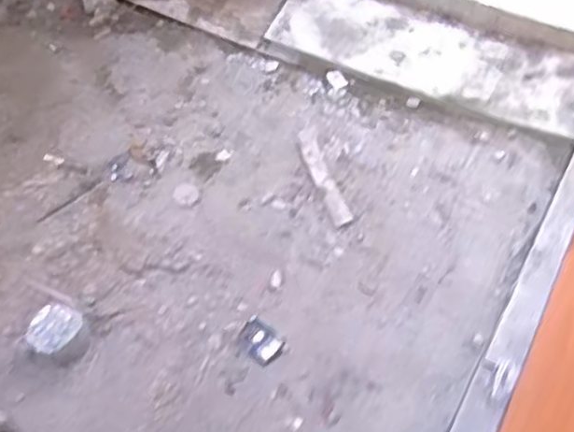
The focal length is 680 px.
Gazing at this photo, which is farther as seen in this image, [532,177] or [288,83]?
[288,83]

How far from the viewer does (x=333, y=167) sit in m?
1.79

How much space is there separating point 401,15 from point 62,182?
3.539 ft

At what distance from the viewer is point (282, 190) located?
69.43 inches

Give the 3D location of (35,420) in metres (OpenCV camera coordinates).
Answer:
(-0.541, 0.438, 1.466)

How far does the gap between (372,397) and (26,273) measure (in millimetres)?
869

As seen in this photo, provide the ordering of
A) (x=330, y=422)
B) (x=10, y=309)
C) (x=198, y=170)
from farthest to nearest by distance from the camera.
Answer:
(x=198, y=170) > (x=10, y=309) > (x=330, y=422)

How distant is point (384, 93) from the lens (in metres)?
1.89

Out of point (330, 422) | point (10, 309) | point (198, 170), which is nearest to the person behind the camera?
point (330, 422)

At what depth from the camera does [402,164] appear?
1.78 m

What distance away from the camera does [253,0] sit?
205.2 centimetres

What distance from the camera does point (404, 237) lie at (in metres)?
1.66

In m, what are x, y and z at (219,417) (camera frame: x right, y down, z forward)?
(-0.145, 0.435, 1.468)

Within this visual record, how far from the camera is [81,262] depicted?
1.66 m

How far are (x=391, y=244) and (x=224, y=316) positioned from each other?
0.44m

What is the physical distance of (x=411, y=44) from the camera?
194.5 cm

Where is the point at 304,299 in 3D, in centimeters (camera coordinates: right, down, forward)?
(4.2, 19.6, 158.8)

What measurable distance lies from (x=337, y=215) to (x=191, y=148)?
1.426 feet

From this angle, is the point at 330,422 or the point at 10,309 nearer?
the point at 330,422

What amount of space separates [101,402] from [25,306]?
30.7 centimetres

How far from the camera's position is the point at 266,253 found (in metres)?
1.66

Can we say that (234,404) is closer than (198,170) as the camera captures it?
Yes

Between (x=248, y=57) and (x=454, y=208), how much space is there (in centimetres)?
74.7
